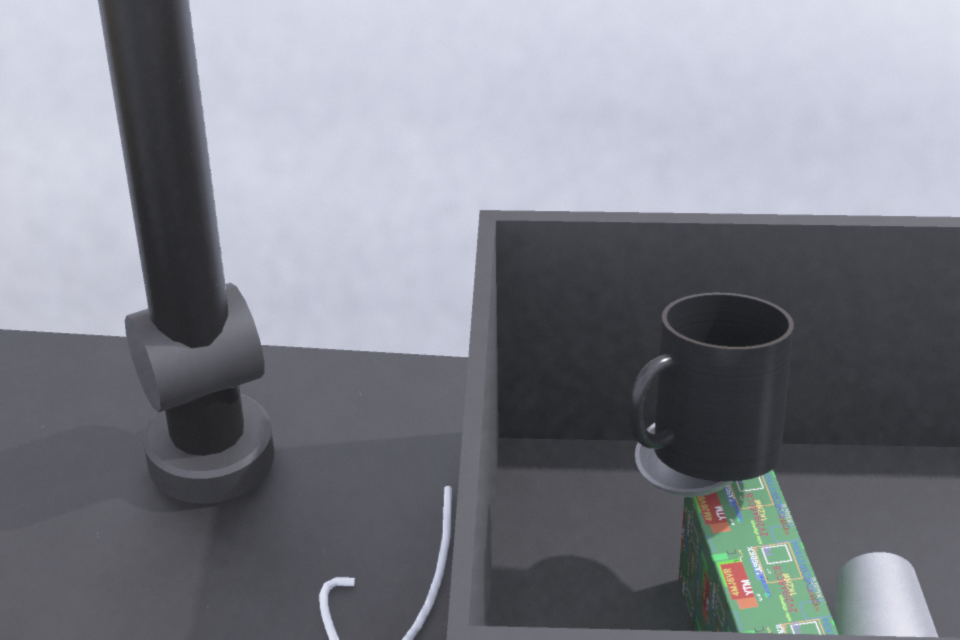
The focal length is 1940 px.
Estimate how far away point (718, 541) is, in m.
1.303
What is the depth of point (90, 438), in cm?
154.0
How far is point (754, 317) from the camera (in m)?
1.312
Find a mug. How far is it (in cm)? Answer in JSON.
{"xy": [717, 387], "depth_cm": 125.0}
